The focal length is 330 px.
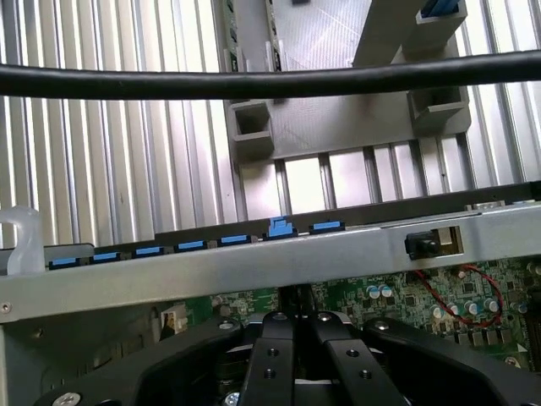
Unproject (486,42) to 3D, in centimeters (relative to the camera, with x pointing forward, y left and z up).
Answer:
(29.1, -19.2, 14.5)

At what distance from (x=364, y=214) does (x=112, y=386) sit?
23.1 centimetres

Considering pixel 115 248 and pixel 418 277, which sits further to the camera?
pixel 115 248

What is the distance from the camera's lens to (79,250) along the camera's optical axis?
28.0cm

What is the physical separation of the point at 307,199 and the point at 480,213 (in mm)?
175

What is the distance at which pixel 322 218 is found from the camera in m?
0.28

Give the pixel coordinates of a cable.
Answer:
[271,82]

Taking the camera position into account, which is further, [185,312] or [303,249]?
[185,312]

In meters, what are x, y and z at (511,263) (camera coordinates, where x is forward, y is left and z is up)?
(0.254, -0.187, -0.044)

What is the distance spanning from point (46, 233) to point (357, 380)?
1.093ft

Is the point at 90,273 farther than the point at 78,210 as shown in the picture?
No

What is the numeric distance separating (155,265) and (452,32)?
287 millimetres

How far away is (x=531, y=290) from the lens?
251 mm

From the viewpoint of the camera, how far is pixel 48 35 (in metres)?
0.33

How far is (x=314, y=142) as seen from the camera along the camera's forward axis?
0.958ft

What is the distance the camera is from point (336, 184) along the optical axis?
29.1 centimetres

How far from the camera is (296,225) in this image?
278mm

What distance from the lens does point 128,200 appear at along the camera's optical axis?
309 mm
